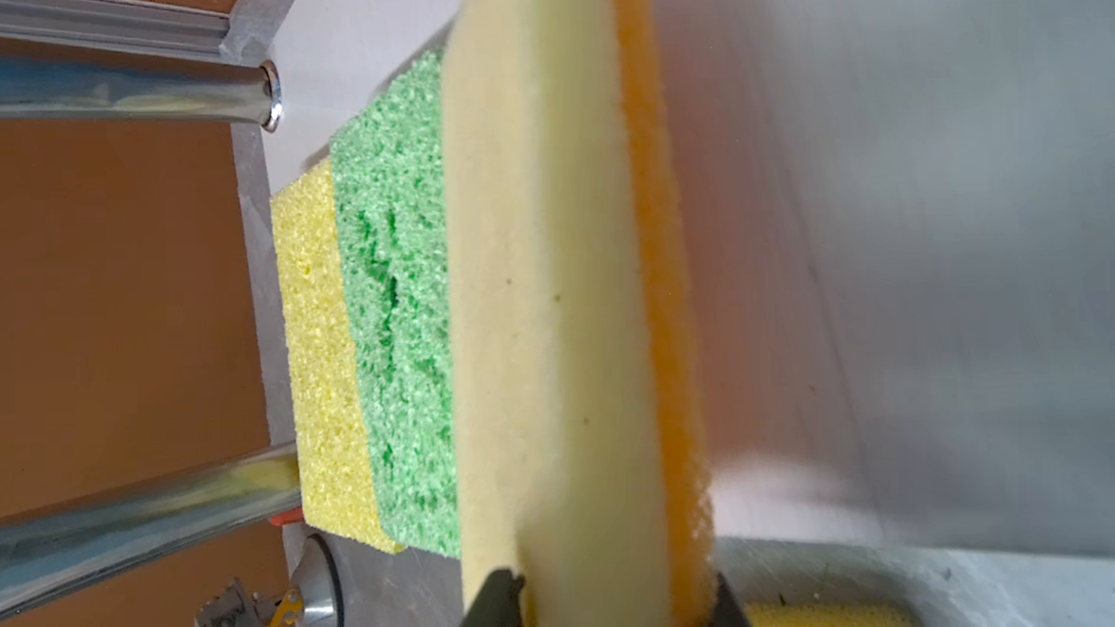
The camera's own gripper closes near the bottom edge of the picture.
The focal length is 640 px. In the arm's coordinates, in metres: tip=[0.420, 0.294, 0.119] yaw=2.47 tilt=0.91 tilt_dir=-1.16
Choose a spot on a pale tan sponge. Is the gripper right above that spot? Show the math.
Pale tan sponge: at (576, 381)
Where the gripper would land: (743, 512)
Error right in the picture ≈ 0.006 m (as if seen from straight overhead; perspective puts the point's pixel left of the landing spot)
Error up in the picture ≈ 0.034 m
Picture right, in the arm's axes = (cos(yaw), sin(yaw)) = (cos(2.47), sin(2.47)) = (-0.783, 0.622)
Picture up, in the arm's axes = (-sin(yaw), cos(yaw)) = (-0.622, -0.783)
Move = error right × picture right + error up × picture up = 0.006 × (-0.783, 0.622) + 0.034 × (-0.622, -0.783) = (-0.026, -0.023) m
Goal = tip + move = (0.420, 0.294) + (-0.026, -0.023) = (0.394, 0.271) m
Distance to move = √((-0.026)² + (-0.023)²) = 0.035 m
Lined up (within 0.02 m)? 0.035 ≥ 0.02, so no
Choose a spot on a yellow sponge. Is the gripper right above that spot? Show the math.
Yellow sponge: at (322, 350)
Where the gripper would land: (743, 512)
Error right in the picture ≈ -0.164 m
Error up in the picture ≈ 0.002 m
Picture right, in the arm's axes = (cos(yaw), sin(yaw)) = (cos(2.47), sin(2.47)) = (-0.783, 0.622)
Picture up, in the arm's axes = (-sin(yaw), cos(yaw)) = (-0.622, -0.783)
Move = error right × picture right + error up × picture up = -0.164 × (-0.783, 0.622) + 0.002 × (-0.622, -0.783) = (0.127, -0.104) m
Goal = tip + move = (0.420, 0.294) + (0.127, -0.104) = (0.547, 0.190) m
Distance to move = √(0.127² + (-0.104)²) = 0.164 m
Lined up (within 0.02 m)? 0.164 ≥ 0.02, so no
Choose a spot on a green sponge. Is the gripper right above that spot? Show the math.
Green sponge: at (386, 151)
Where the gripper would land: (743, 512)
Error right in the picture ≈ -0.100 m
Error up in the picture ≈ 0.065 m
Picture right, in the arm's axes = (cos(yaw), sin(yaw)) = (cos(2.47), sin(2.47)) = (-0.783, 0.622)
Picture up, in the arm's axes = (-sin(yaw), cos(yaw)) = (-0.622, -0.783)
Move = error right × picture right + error up × picture up = -0.100 × (-0.783, 0.622) + 0.065 × (-0.622, -0.783) = (0.038, -0.113) m
Goal = tip + move = (0.420, 0.294) + (0.038, -0.113) = (0.458, 0.181) m
Distance to move = √(0.038² + (-0.113)²) = 0.119 m
Lined up (within 0.02 m)? 0.119 ≥ 0.02, so no
